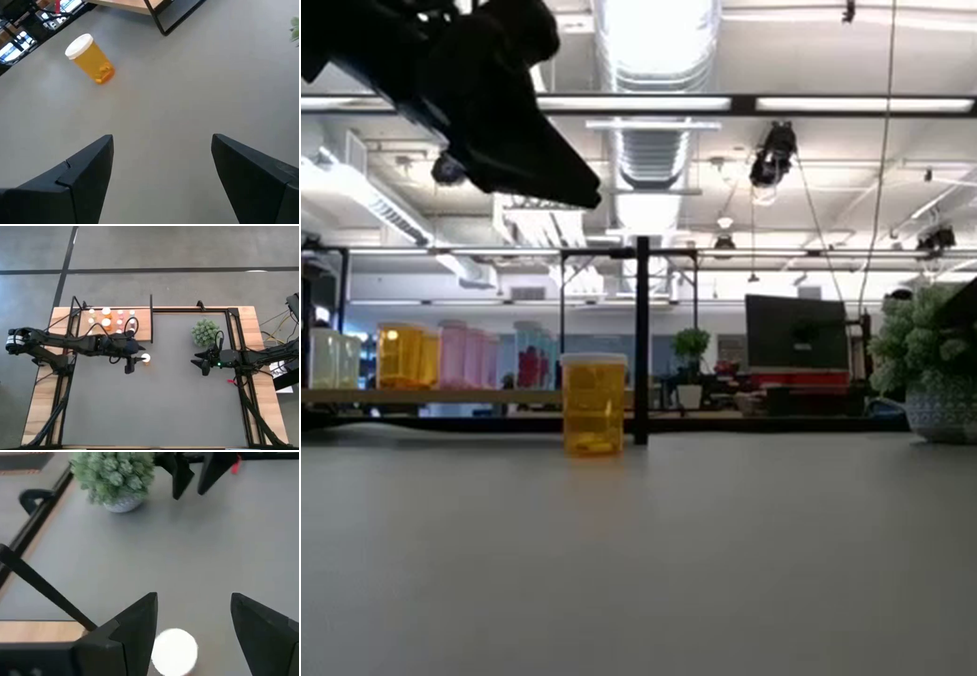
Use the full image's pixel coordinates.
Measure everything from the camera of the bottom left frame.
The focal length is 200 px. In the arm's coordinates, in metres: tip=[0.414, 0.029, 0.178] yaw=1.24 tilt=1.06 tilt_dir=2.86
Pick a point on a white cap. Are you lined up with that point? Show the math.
White cap: at (175, 651)
Where the gripper would land if lowered straight down: (197, 657)
Offset right in the picture ≈ -0.021 m
Offset up in the picture ≈ 0.006 m
Picture right, in the arm's axes = (cos(yaw), sin(yaw)) = (cos(1.24), sin(1.24)) = (0.325, 0.946)
Picture up, in the arm's axes = (-sin(yaw), cos(yaw)) = (-0.946, 0.325)
Move = offset right * picture right + offset up * picture up = -0.021 * (0.325, 0.946) + 0.006 * (-0.946, 0.325) = (-0.013, -0.018) m
Target = tip + move = (0.414, 0.029) + (-0.013, -0.018) = (0.401, 0.011) m
Distance to move = sqrt((-0.013)^2 + (-0.018)^2) = 0.022 m
Lined up (within 0.02 m)? 0.022 >= 0.02, so no
